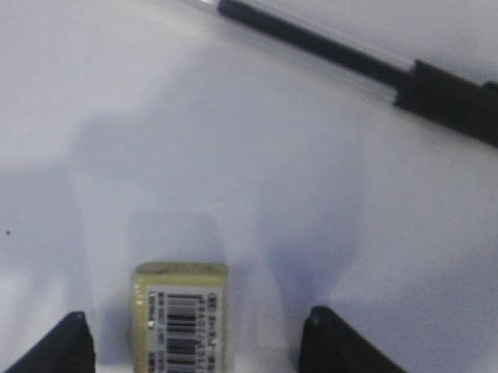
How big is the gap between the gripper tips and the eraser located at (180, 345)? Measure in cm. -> 1 centimetre.
